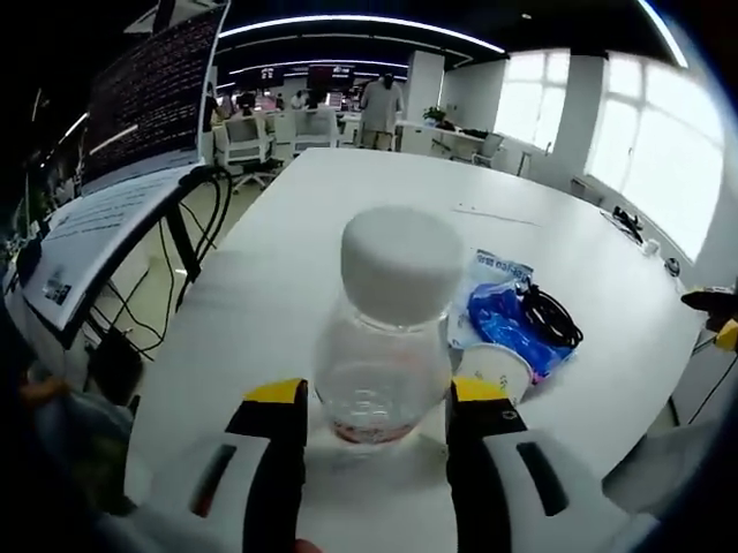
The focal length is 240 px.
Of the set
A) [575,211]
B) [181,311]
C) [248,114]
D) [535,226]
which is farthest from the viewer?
[248,114]

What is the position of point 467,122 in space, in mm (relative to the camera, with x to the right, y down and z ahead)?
(1957, -3238, 4246)

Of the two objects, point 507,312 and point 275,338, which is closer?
point 275,338

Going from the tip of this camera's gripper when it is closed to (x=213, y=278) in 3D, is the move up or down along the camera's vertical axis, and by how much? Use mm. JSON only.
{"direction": "up", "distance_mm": 45}

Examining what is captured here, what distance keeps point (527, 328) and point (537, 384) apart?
0.222ft

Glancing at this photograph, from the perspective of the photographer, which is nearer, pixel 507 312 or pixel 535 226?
pixel 507 312

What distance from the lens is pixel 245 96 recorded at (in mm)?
1705

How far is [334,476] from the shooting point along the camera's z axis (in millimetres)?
137

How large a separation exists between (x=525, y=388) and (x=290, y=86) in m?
3.988

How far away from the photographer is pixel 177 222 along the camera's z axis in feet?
1.108

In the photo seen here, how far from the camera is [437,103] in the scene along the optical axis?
4.477m

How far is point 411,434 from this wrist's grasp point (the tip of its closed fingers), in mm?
100

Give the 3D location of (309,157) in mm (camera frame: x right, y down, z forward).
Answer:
(-242, -425, 797)

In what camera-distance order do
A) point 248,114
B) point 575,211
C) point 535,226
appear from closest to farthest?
point 535,226
point 575,211
point 248,114

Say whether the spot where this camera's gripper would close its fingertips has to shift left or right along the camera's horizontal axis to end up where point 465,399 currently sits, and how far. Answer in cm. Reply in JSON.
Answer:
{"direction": "right", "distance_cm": 3.8}

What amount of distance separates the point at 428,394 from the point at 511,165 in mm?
4018

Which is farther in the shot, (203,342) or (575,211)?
(575,211)

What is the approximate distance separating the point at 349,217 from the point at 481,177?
0.644 m

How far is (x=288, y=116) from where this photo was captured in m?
1.993

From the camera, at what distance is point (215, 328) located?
225 millimetres

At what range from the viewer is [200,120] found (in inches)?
7.25

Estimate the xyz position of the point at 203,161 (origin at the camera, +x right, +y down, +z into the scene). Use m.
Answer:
(-0.208, -0.135, 0.218)

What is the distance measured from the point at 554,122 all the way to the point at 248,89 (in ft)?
13.262

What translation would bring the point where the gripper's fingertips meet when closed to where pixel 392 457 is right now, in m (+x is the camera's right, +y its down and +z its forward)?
(0.016, 0.095, 0.030)

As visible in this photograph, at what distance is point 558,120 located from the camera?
6.712 ft

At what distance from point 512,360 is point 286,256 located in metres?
0.307

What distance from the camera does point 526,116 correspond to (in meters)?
2.636
